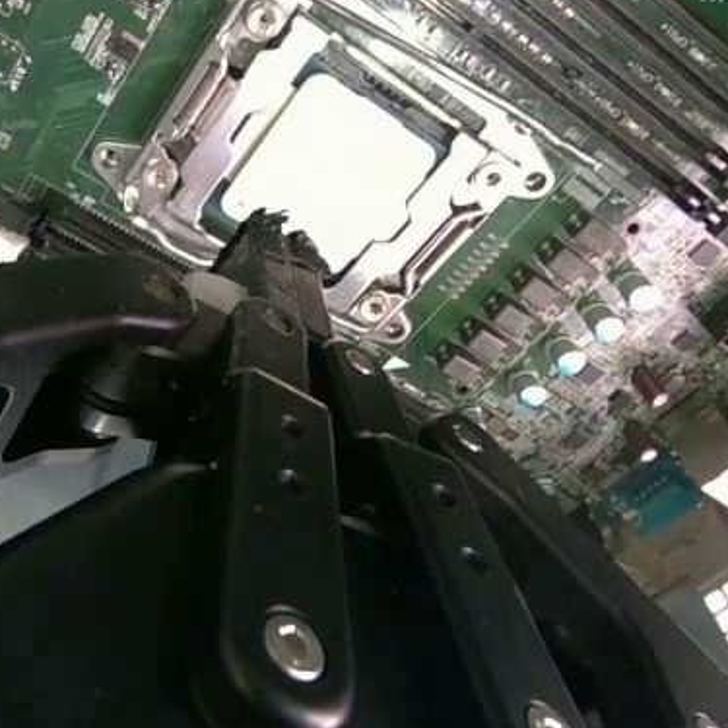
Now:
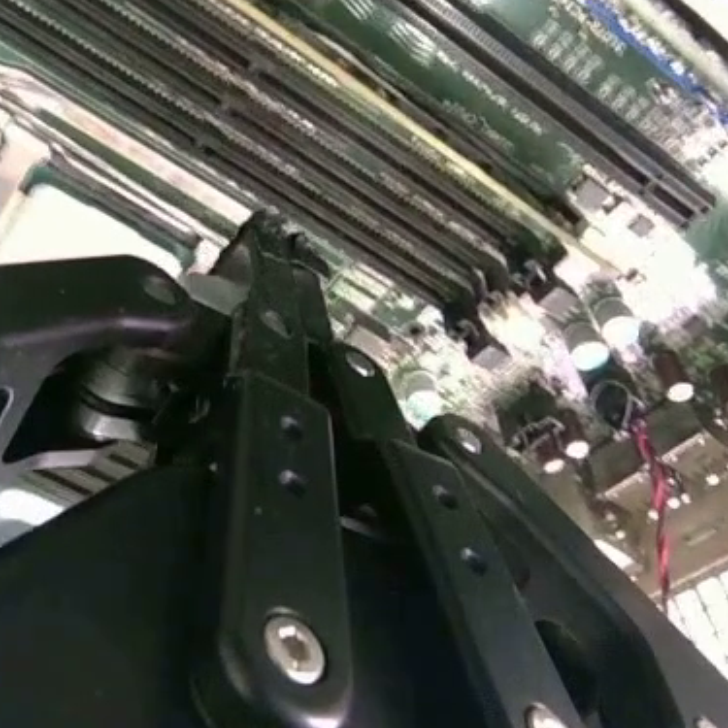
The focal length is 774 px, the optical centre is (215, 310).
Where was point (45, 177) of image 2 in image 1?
[320, 68]
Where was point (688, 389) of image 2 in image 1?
out of view
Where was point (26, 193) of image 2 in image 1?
[297, 86]
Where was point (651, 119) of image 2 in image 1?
out of view
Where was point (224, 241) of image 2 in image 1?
[475, 134]
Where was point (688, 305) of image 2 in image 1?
out of view
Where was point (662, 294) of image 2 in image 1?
out of view
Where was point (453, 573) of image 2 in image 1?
on the gripper
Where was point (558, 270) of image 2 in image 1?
out of view
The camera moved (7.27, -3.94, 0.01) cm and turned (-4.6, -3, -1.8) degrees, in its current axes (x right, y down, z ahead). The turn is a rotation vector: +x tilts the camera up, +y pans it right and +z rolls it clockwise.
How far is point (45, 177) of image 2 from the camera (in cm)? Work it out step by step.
In image 1: (320, 68)
Lens distortion: small
Corrected for the turn = (320, 68) rotated by (4.6, 3, 1.8) degrees = (374, 0)
Shift in x = 374 - 45 = 329 px
Pixels from centre = 374 - 215 = 159 px
Depth = (focal length * move right - pixels from centre * move ahead) / shift = (774 * 7.27 - 159 * 0.01) / 329 = (5626.98 - 1.59) / 329 = 5625.39 / 329 = 17.1 cm
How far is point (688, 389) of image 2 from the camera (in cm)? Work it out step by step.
In image 1: out of view, so can't triangulate
Depth by eye: about 18.3 cm
